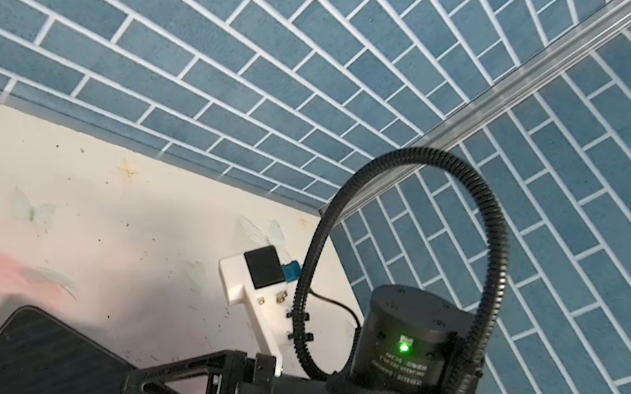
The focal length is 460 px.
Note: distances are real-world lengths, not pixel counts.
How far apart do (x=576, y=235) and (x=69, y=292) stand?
27.31 inches

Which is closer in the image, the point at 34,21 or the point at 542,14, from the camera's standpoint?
the point at 34,21

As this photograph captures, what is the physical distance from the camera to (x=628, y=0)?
774 millimetres

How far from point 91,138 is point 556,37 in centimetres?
69.3

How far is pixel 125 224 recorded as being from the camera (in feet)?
1.514

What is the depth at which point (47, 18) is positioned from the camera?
399 mm

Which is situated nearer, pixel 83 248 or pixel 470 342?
pixel 470 342

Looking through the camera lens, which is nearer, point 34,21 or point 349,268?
point 34,21

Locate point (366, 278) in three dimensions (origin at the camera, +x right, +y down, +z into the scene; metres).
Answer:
(0.083, 0.149, 0.909)

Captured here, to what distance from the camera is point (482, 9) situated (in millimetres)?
674

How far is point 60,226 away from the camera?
1.280 ft

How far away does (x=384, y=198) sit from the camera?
0.925m

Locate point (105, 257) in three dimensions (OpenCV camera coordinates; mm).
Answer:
(-205, 56, 414)

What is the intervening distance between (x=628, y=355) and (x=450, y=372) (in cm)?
55.5

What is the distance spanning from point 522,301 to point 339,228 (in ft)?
1.091

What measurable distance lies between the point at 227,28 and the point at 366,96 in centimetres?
26.9

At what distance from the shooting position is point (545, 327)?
751 mm

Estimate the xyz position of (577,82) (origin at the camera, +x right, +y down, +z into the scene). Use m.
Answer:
(0.369, -0.153, 0.804)

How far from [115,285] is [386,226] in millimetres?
592

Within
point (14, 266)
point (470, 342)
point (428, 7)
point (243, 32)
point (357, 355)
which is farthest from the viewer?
point (428, 7)

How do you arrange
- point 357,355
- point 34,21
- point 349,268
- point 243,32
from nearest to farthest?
1. point 357,355
2. point 34,21
3. point 243,32
4. point 349,268

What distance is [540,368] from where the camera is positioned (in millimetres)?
742

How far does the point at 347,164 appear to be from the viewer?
0.860 metres
